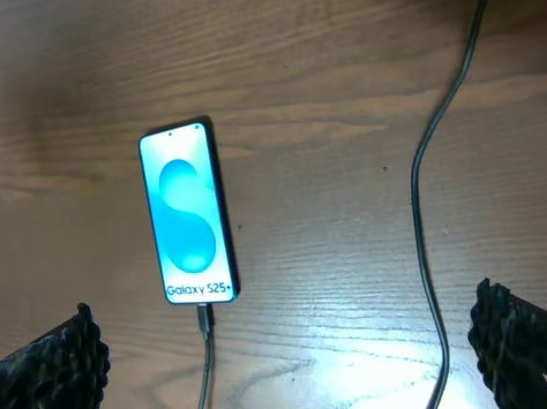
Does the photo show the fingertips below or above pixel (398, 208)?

below

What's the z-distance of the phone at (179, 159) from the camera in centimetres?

32.7

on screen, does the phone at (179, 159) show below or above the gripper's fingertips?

above

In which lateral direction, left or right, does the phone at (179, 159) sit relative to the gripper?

left

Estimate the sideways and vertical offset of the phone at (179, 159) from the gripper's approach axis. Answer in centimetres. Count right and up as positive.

[-8.5, -3.2]

